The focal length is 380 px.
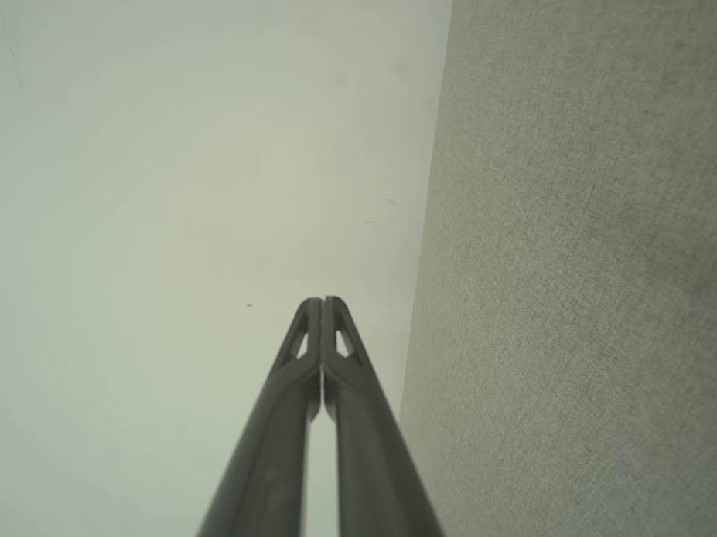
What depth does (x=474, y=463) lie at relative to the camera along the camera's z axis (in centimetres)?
27.8

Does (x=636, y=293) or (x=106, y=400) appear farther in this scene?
(x=106, y=400)

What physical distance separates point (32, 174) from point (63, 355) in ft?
0.878

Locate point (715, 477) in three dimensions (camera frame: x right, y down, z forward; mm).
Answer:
(117, 68, 119)

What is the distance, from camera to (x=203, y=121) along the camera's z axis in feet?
1.484

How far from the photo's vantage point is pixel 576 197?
0.183m

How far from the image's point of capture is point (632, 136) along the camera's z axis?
0.154 metres

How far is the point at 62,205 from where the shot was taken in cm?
47.3

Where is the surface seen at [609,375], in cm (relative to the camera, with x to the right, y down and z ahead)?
(10.7, 4.5, 16.1)

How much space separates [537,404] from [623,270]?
8.9 cm

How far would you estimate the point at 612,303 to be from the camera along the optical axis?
0.531ft

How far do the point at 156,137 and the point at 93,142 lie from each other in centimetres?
7.9

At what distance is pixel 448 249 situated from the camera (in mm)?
346

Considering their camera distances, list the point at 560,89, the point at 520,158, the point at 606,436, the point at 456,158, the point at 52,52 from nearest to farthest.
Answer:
the point at 606,436
the point at 560,89
the point at 520,158
the point at 456,158
the point at 52,52

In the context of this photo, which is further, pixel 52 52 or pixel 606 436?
pixel 52 52

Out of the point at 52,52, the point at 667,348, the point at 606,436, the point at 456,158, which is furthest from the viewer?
the point at 52,52

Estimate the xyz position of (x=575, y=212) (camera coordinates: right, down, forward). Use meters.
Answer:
(0.101, -0.026, 0.183)

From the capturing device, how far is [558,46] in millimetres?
198

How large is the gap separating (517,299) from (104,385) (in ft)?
2.045

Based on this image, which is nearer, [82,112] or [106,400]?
[82,112]

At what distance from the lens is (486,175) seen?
27.2 centimetres

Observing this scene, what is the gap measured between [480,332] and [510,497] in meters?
0.108

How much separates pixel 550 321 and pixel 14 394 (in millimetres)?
743
